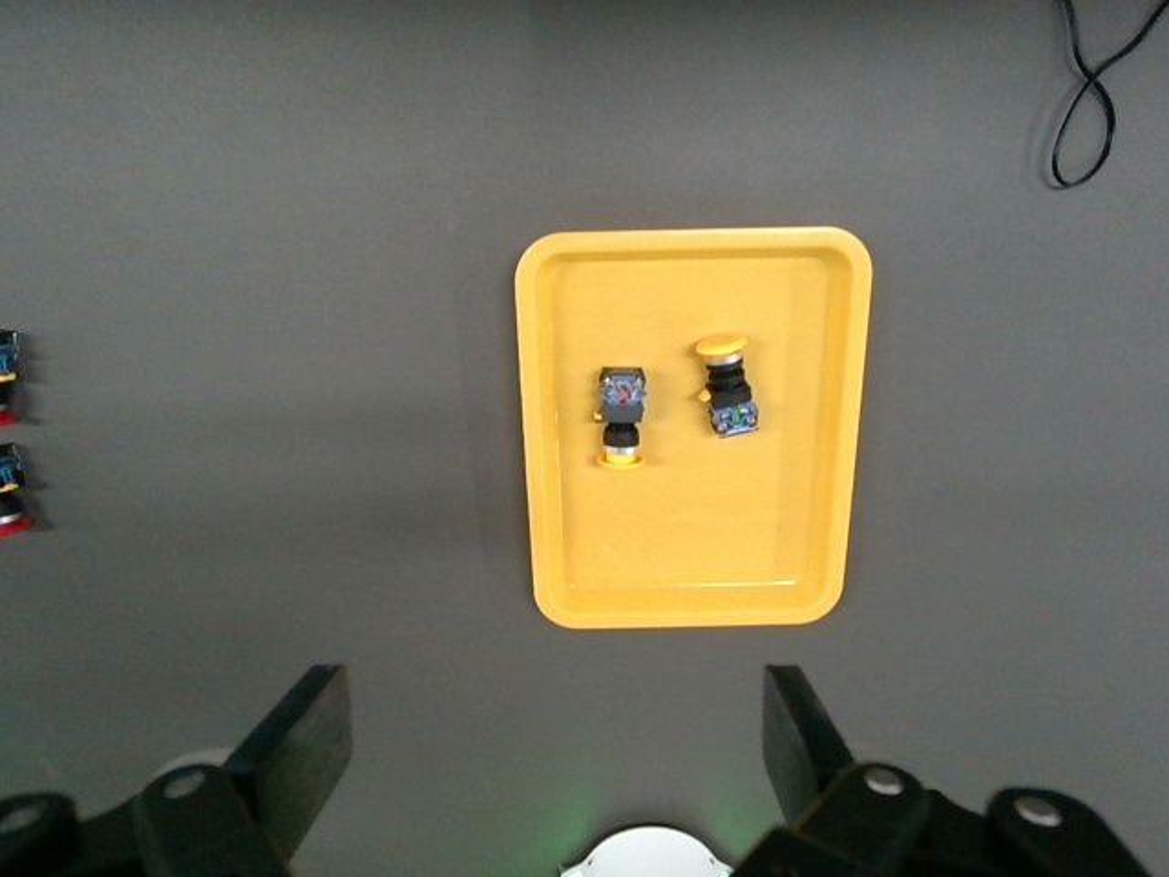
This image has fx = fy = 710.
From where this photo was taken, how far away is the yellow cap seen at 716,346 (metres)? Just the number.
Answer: 0.536
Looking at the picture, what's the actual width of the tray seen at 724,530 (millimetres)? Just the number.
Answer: 264
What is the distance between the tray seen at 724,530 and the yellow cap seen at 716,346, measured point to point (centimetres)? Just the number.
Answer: 17.3
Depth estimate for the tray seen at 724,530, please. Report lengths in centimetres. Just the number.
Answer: 61.9
